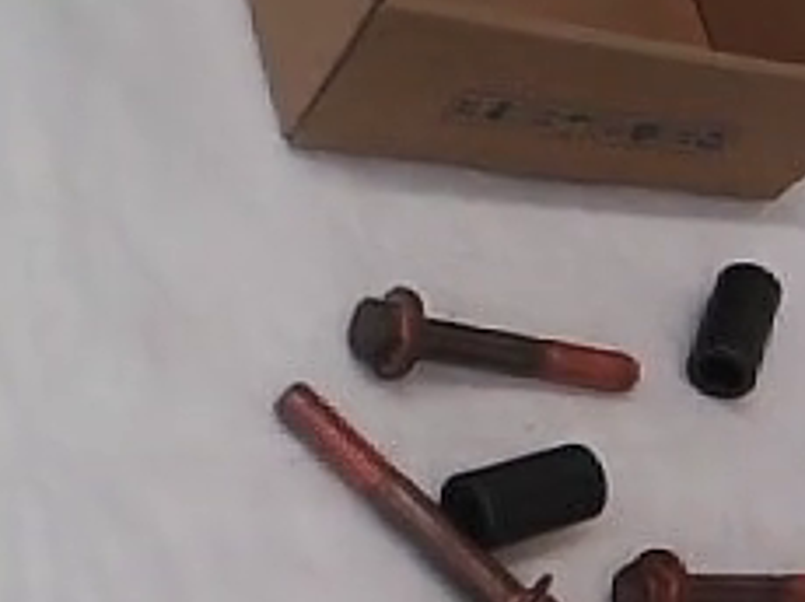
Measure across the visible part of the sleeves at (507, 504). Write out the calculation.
True size: about 3.5 cm
Endpoints: (450, 520), (602, 478)
Size in pixels = sqrt((602 - 450)^2 + (520 - 478)^2) = 158 px
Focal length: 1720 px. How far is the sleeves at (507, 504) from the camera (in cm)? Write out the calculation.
Distance from the camera = focal length * true size / size in pixels = 1720 * 3.5 / 158 = 38.1 cm
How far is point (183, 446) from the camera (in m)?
0.338
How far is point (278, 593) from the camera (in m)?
0.333
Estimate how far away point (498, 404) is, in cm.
38.6
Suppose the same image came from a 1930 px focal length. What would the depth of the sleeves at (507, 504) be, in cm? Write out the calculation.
Distance from the camera = focal length * true size / size in pixels = 1930 * 3.5 / 158 = 42.8 cm
